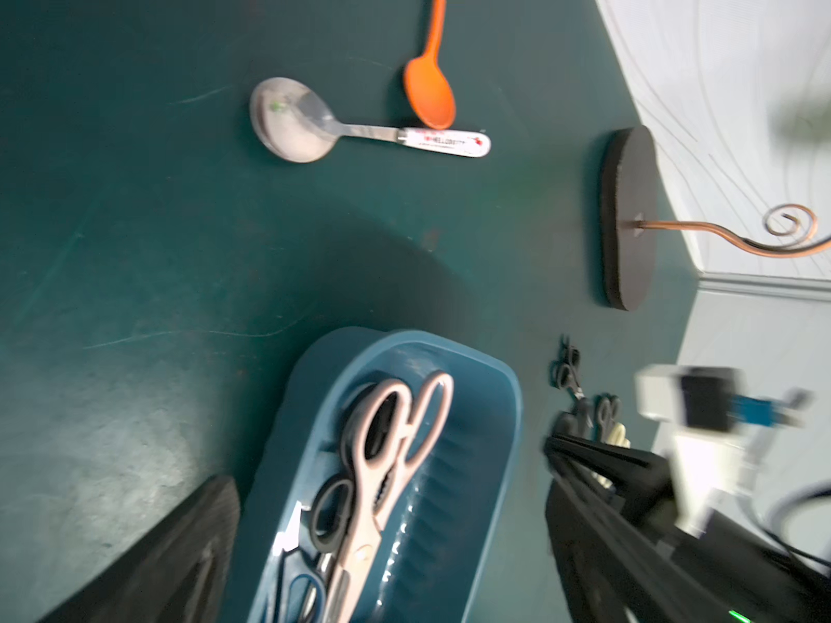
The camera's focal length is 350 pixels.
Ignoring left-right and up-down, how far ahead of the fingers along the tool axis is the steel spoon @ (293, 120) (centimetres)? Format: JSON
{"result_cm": 12.5}

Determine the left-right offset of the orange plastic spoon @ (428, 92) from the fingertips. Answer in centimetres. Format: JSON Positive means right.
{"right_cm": 2.2}

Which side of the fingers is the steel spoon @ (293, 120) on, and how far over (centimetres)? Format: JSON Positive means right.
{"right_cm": -4.9}

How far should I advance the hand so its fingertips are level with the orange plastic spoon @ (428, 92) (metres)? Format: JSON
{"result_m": 0.194}

